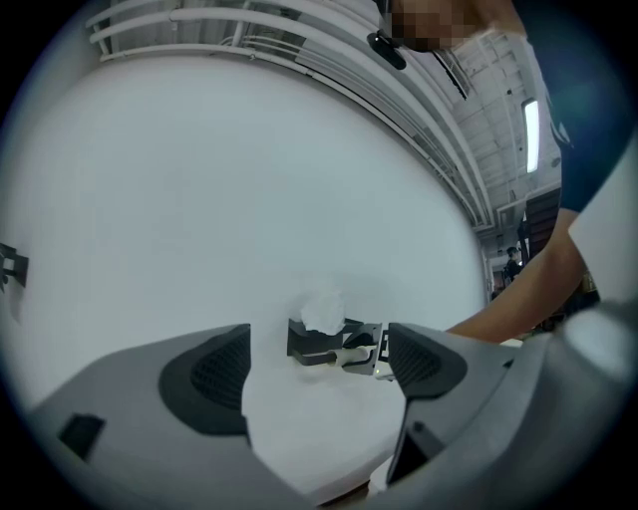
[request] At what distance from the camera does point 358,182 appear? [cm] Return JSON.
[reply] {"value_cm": 60.2}
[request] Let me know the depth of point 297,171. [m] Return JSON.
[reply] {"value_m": 0.462}
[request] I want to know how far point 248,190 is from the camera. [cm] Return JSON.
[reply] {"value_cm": 37.2}
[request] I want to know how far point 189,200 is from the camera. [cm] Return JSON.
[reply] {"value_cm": 29.3}
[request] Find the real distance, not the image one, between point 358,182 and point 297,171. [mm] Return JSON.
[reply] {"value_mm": 281}
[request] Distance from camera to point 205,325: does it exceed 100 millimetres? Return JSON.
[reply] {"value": true}
